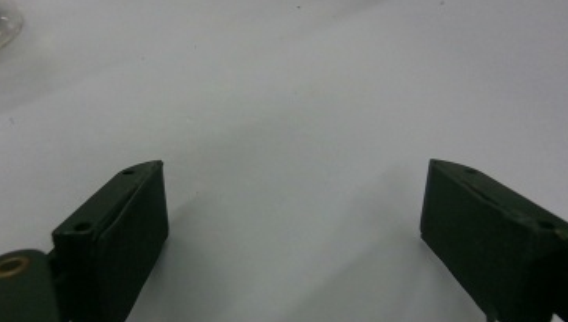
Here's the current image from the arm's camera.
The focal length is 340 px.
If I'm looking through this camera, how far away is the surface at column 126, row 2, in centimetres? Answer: The camera is 16.6 cm from the surface at column 126, row 2.
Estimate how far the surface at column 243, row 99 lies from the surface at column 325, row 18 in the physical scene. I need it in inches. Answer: About 2.7 in, straight-line.
